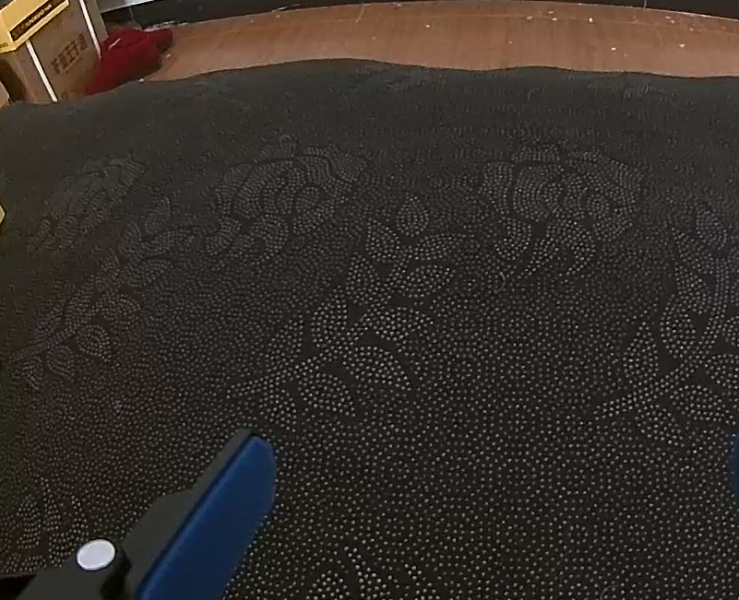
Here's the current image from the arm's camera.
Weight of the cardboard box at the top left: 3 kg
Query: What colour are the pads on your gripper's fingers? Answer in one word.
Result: Blue
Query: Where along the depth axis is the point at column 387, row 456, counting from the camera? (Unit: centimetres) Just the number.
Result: 22.8
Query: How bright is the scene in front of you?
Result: Rather dim
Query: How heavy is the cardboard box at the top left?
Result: 3 kg
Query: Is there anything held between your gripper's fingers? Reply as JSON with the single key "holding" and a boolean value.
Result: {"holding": false}
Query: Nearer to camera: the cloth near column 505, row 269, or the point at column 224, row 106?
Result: cloth near column 505, row 269
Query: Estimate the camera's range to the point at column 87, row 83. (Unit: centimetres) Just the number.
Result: 141.4
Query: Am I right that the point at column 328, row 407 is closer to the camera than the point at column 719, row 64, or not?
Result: Yep.
